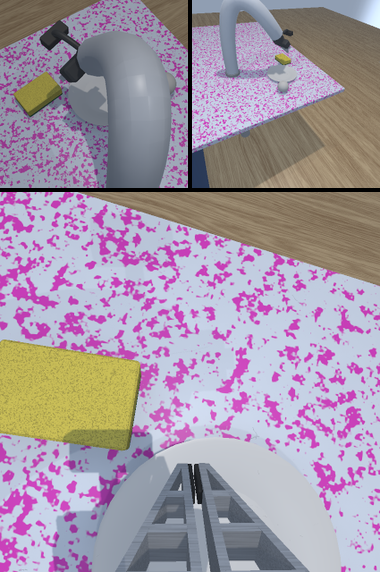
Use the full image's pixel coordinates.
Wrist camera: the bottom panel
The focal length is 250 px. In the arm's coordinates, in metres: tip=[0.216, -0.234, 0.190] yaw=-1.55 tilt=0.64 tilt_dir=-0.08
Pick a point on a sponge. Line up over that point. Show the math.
Sponge: at (62, 396)
Spot straight below the gripper: (170, 457)
Offset right in the picture ≈ -0.085 m
Offset up in the picture ≈ 0.049 m
Picture right, in the arm's axes = (cos(yaw), sin(yaw)) = (cos(-1.55), sin(-1.55)) = (0.021, -1.000)
Picture up, in the arm's axes = (-sin(yaw), cos(yaw)) = (1.000, 0.021)
Move = offset right × picture right + offset up × picture up = -0.085 × (0.021, -1.000) + 0.049 × (1.000, 0.021) = (0.047, 0.086) m
Goal = tip + move = (0.216, -0.234) + (0.047, 0.086) = (0.263, -0.148) m
Length of the move = √(0.047² + 0.086²) = 0.098 m
Lined up to begin with (within 0.02 m)? 0.098 ≥ 0.02, so no
